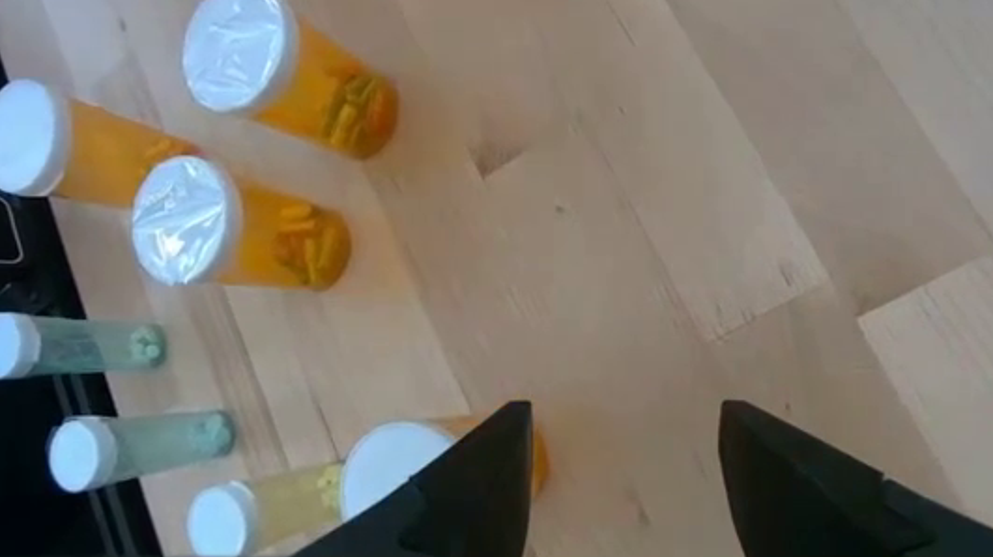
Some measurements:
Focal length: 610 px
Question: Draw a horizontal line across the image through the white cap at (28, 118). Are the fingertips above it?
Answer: Nope.

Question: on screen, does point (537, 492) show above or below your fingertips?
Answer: Below.

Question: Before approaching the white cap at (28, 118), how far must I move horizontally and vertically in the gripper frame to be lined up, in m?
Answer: Left by 0.225 m, up by 0.049 m.

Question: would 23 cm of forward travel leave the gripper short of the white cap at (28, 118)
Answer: Nope.

